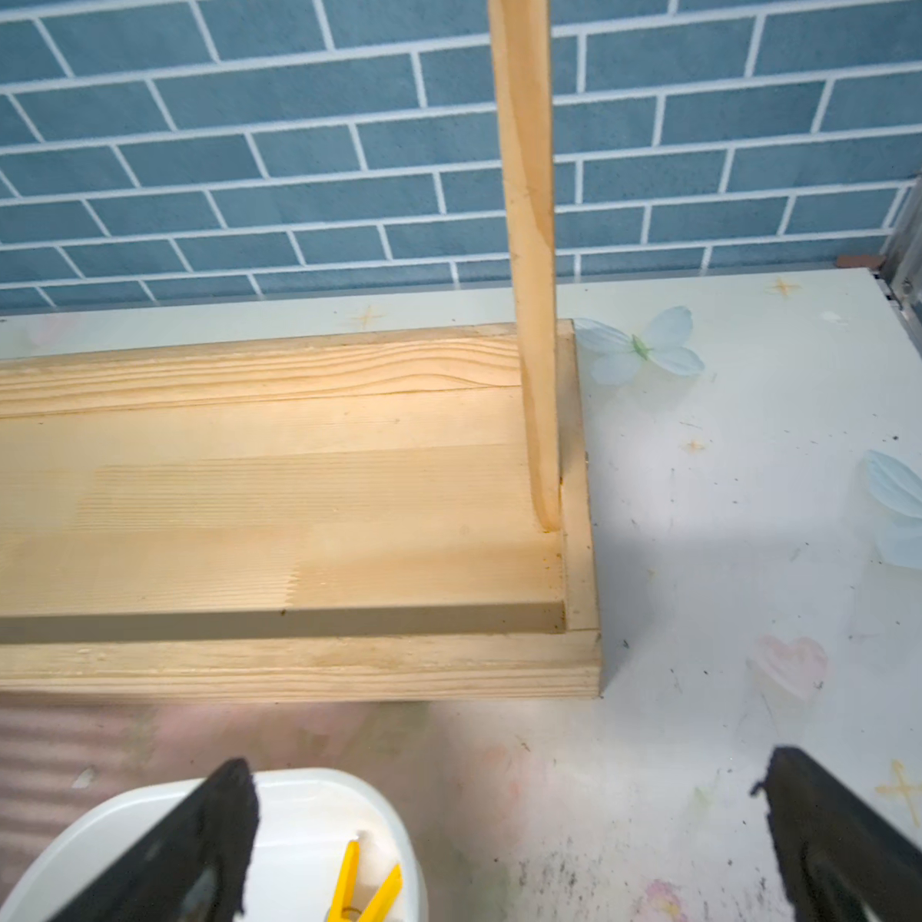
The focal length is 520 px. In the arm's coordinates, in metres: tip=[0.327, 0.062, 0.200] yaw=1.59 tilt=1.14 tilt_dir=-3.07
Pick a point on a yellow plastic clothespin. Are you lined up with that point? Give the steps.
Yellow plastic clothespin: at (387, 891)
Spot straight below the gripper: (545, 865)
Offset right in the picture ≈ -0.071 m
Offset up in the picture ≈ -0.011 m
Picture right, in the arm's axes = (cos(yaw), sin(yaw)) = (cos(1.59), sin(1.59)) = (-0.019, 1.000)
Picture up, in the arm's axes = (-sin(yaw), cos(yaw)) = (-1.000, -0.019)
Move = offset right * picture right + offset up * picture up = -0.071 * (-0.019, 1.000) + (-0.011) * (-1.000, -0.019) = (0.012, -0.071) m
New position = tip + move = (0.327, 0.062) + (0.012, -0.071) = (0.339, -0.009) m
Length of the move = sqrt(0.012^2 + (-0.071)^2) = 0.072 m
Lined up (within 0.02 m)? 0.072 >= 0.02, so no
